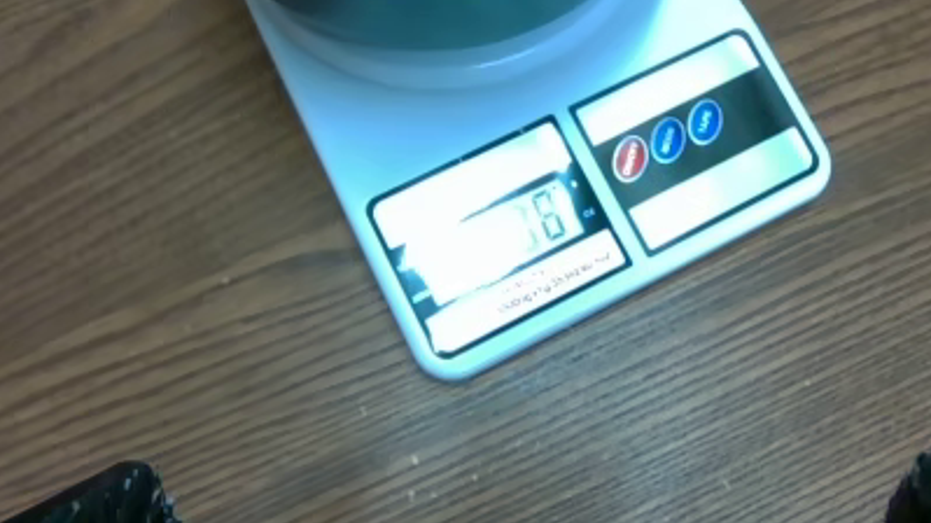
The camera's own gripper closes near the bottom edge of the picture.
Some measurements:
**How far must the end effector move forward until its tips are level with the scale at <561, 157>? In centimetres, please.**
approx. 16.3 centimetres

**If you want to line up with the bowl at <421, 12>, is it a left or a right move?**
left

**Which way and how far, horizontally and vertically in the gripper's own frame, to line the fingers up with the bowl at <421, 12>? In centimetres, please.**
left by 2.8 centimetres, then up by 4.0 centimetres

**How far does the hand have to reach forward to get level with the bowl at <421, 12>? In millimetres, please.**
approx. 121 millimetres

